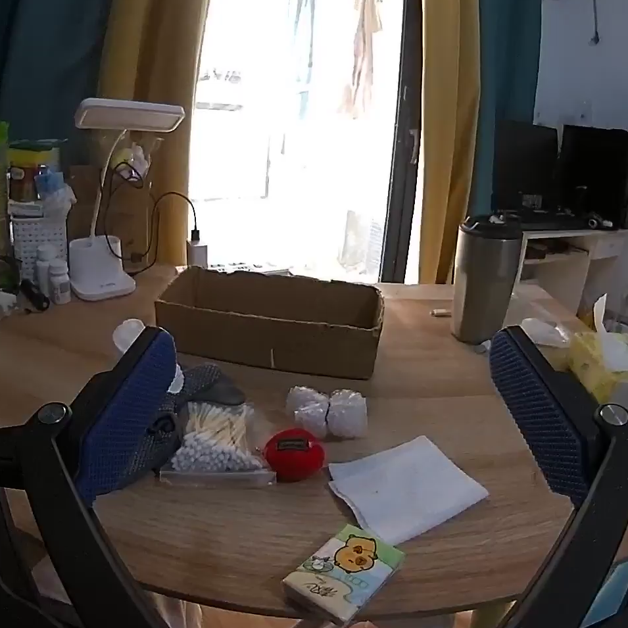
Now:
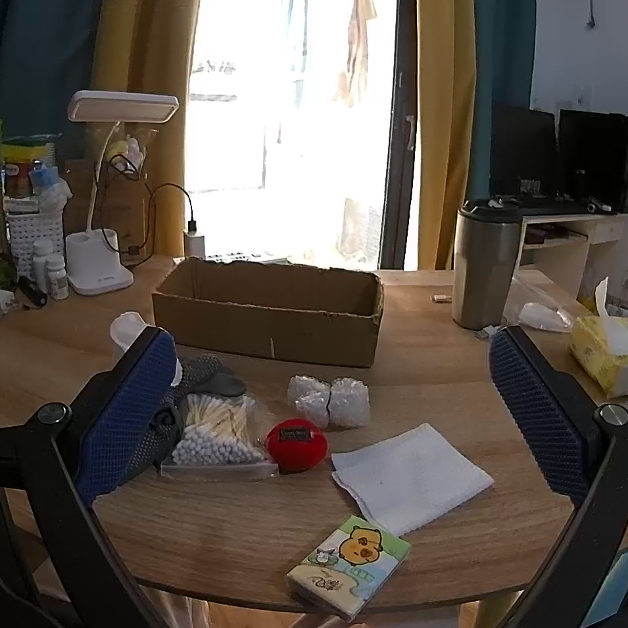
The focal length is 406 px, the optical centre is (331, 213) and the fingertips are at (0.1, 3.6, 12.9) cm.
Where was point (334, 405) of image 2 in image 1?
[332, 416]
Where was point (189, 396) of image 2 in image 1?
[189, 404]
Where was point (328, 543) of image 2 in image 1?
[324, 550]
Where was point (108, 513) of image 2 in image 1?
[106, 517]
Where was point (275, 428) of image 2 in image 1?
[274, 437]
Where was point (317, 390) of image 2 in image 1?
[316, 401]
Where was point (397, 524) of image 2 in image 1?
[392, 533]
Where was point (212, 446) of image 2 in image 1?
[211, 453]
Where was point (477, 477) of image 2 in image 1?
[471, 489]
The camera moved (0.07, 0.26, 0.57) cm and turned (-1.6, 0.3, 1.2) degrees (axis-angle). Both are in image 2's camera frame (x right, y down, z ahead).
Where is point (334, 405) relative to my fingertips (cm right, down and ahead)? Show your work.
In image 1: (332, 416)
Lens distortion: too large to triangulate
Estimated depth ≈ 30.6 cm
Right of the camera ≈ 0.2 cm
Down from the camera ≈ 15.7 cm
Offset = (right, down, depth) - fingertips = (0.2, 15.7, 30.6) - (0.1, 3.6, 12.9) = (0.1, 12.1, 17.7) cm
Is that point where the fingertips would close? no
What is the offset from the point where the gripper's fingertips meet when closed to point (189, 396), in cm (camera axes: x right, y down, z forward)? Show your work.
In image 1: (189, 404)
Lens distortion: too large to triangulate
Estimated depth ≈ 30.7 cm
Right of the camera ≈ -12.2 cm
Down from the camera ≈ 15.7 cm
Offset = (right, down, depth) - fingertips = (-12.2, 15.7, 30.7) - (0.1, 3.6, 12.9) = (-12.3, 12.1, 17.8) cm
Is that point where the fingertips would close? no
